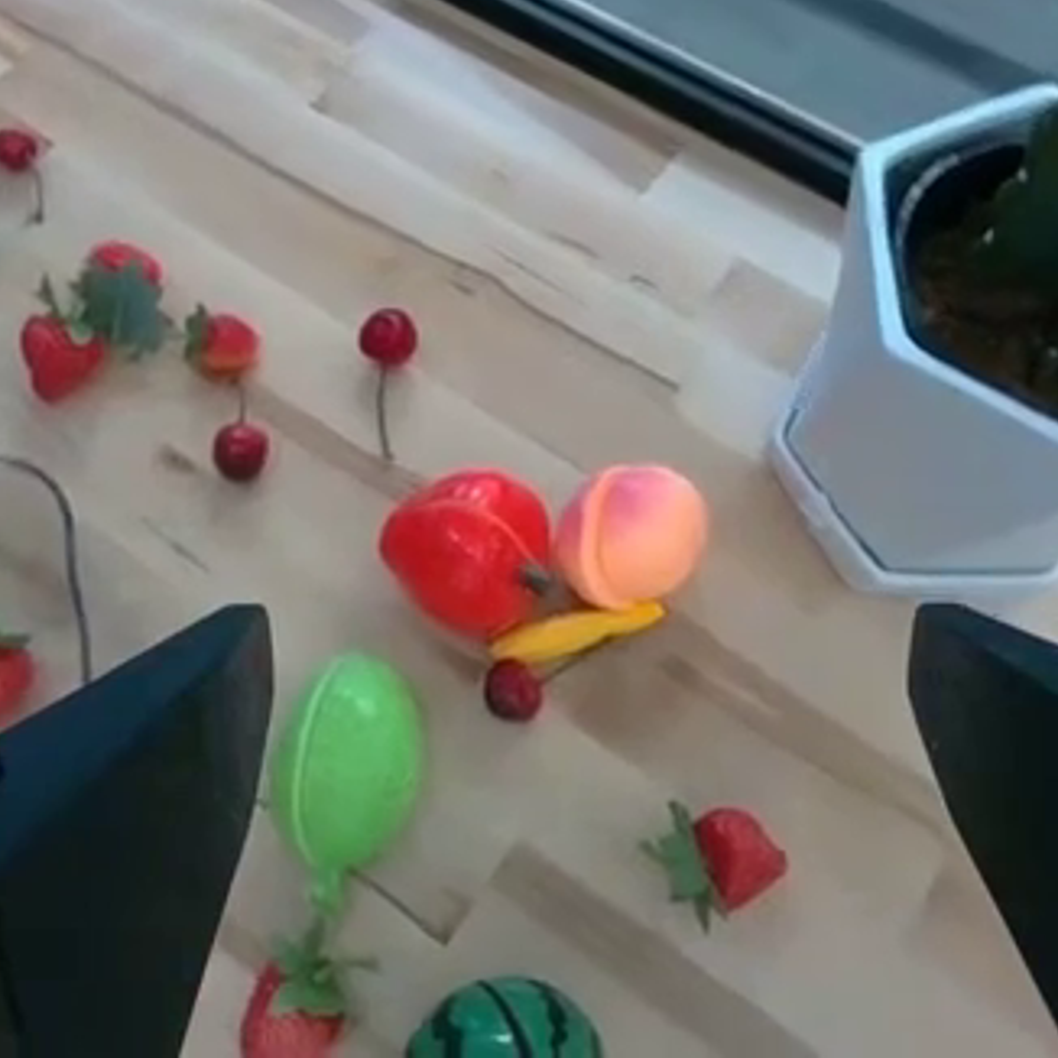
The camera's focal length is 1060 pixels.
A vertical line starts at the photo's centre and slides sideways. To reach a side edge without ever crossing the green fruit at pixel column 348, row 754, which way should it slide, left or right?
right

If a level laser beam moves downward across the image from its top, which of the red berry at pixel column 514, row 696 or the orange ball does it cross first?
the orange ball

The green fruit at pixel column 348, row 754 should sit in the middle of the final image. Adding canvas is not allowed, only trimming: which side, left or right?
right

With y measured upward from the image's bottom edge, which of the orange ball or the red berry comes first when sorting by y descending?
the orange ball

